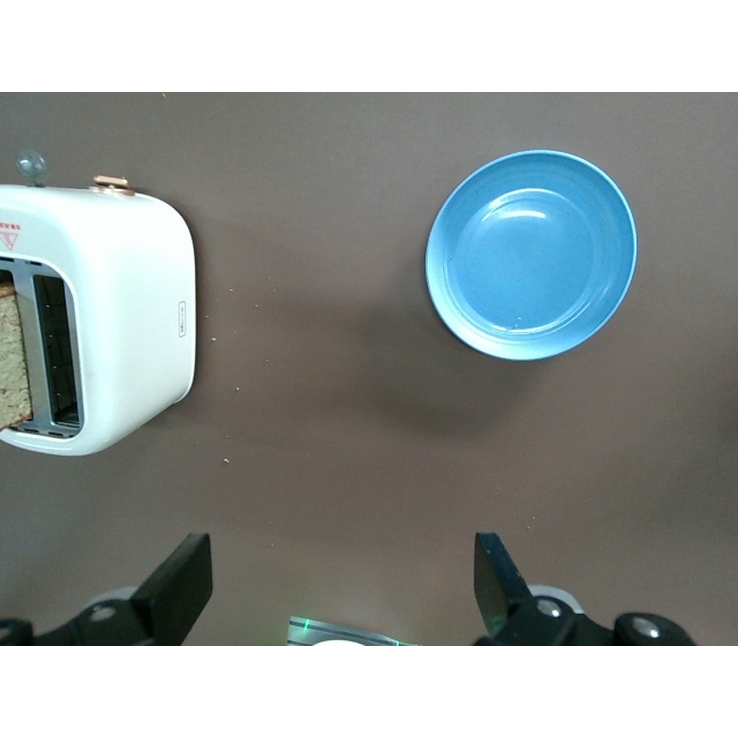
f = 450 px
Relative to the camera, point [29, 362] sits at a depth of 37 cm.
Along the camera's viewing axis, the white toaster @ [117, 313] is 36 cm out.
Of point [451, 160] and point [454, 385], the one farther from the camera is point [454, 385].
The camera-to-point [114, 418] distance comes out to 39 cm.
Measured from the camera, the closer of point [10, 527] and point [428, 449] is point [428, 449].
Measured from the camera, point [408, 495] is 56 cm away.
